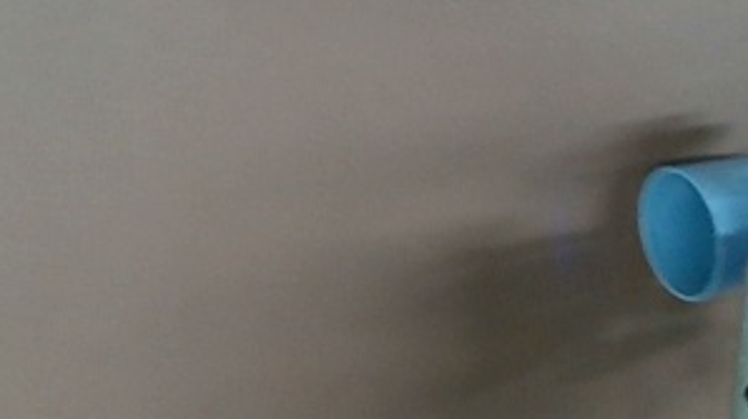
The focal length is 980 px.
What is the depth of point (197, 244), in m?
0.531
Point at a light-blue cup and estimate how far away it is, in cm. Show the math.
Location: (709, 214)
Endpoints: (715, 162), (738, 285)
Apparent size = √((738 - 715)² + (285 - 162)²) = 125 px
Actual size ≈ 6.7 cm
Depth = focal length × actual size / apparent size = 980 × 6.7 / 125 = 52.5 cm
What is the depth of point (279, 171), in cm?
52.9
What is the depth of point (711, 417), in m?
0.653
